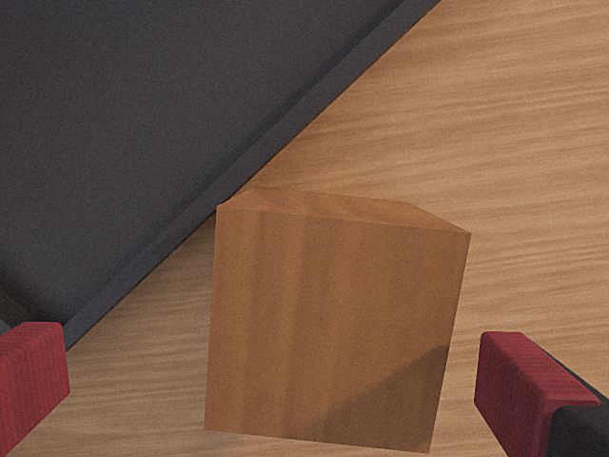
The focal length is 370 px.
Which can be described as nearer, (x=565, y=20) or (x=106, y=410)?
(x=565, y=20)

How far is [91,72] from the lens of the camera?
12.9 centimetres

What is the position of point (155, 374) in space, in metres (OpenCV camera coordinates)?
(-0.061, 0.060, 0.154)

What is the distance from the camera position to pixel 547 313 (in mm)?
145

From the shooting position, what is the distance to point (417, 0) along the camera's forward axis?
11.3 centimetres

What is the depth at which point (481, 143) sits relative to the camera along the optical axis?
0.133m

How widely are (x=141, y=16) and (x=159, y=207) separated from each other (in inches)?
2.52

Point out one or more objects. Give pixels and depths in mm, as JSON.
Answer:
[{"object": "cube", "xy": [331, 318], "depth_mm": 87}]

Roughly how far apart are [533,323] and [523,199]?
0.049m

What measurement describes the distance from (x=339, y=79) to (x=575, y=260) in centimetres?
11.1

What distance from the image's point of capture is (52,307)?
146 mm

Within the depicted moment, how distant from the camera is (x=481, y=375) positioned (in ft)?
0.267

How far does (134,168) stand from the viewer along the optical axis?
13.5 centimetres

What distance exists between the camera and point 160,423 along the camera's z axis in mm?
158

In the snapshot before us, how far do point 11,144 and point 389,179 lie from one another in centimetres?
13.6

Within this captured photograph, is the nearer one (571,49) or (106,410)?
(571,49)

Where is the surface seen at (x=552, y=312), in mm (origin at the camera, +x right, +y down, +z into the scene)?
(96, 33, 145)
